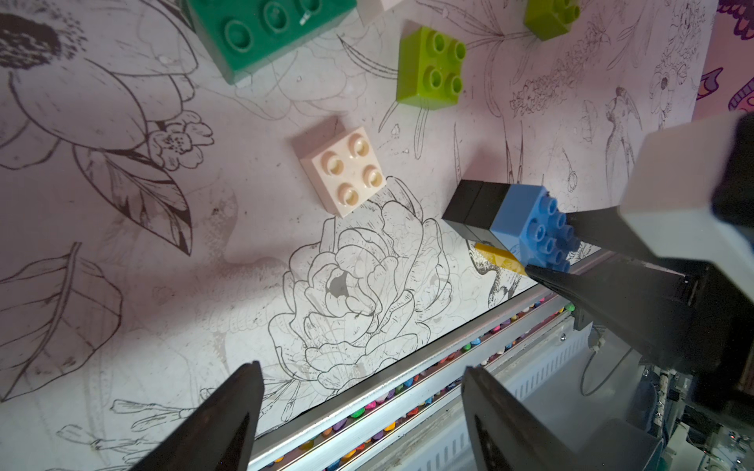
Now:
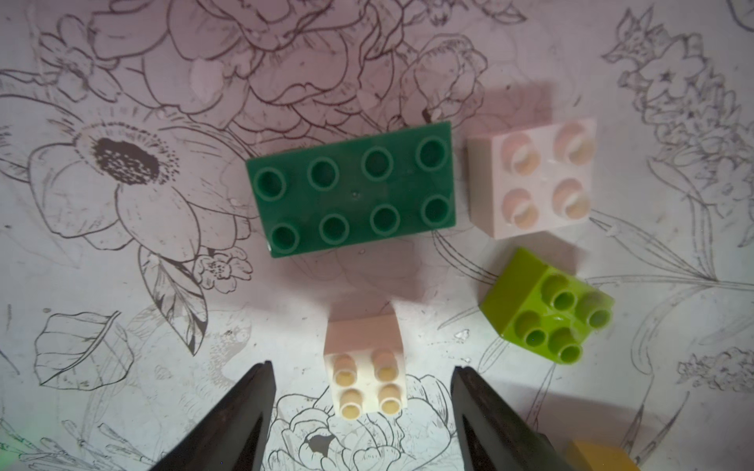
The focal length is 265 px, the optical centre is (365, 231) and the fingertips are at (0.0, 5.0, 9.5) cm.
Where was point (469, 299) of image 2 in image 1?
[388, 97]
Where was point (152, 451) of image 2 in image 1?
[189, 396]
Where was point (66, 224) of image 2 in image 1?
out of view
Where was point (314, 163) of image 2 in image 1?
out of view
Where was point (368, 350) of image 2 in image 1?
[344, 139]
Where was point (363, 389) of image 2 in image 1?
[352, 181]
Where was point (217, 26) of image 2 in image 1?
out of view
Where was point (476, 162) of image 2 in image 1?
out of view
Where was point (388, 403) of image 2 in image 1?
[374, 178]
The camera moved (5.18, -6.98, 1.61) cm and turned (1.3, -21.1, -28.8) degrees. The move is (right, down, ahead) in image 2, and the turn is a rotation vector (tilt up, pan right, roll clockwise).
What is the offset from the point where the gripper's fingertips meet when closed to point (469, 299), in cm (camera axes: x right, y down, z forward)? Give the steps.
In image 1: (388, 97)
Lens distortion: small, but non-square pixels can throw off triangulation
Depth by eye: about 11.9 cm
Right of the camera: about 4.7 cm
Down from the camera: about 2.9 cm
Offset = (right, down, depth) - fingertips = (4.7, 2.9, 11.9) - (0.0, 5.0, 9.5) = (4.7, -2.1, 2.4) cm
Would the fingertips close on that exact spot? no
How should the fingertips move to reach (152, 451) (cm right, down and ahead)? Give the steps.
In image 1: (189, 396)
Lens distortion: small
With the camera's turn undone = (189, 396) rotated by (-1.3, 21.1, 28.8) degrees = (256, 307)
Shift in y = 307 - 451 = -144 px
Pixels from centre = 307 - 231 = 76 px
Depth = (focal length * move down - pixels from centre * move ahead) / shift = (265 * (-6.98) - 76 * 1.61) / (-144) = (-1849.7 - 122.36) / (-144) = -1972.06 / (-144) = 13.7 cm
Right of the camera: about -11.0 cm
Down from the camera: about 10.7 cm
Offset = (right, down, depth) - fingertips = (-11.0, 10.7, 13.7) - (0.0, 5.0, 9.5) = (-11.0, 5.7, 4.2) cm
Would the fingertips close on that exact spot? no
